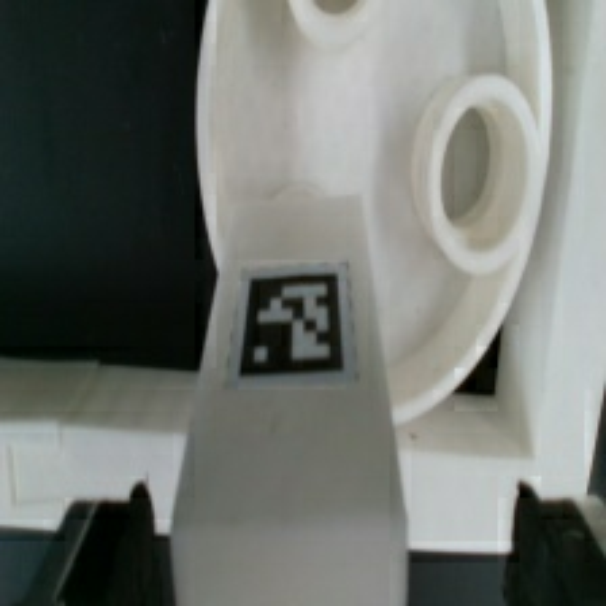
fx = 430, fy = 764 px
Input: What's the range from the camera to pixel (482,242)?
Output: 132 mm from the camera.
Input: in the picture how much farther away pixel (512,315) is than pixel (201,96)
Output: That's about 31 mm.
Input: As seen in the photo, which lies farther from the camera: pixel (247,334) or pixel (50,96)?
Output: Pixel (50,96) is deeper.
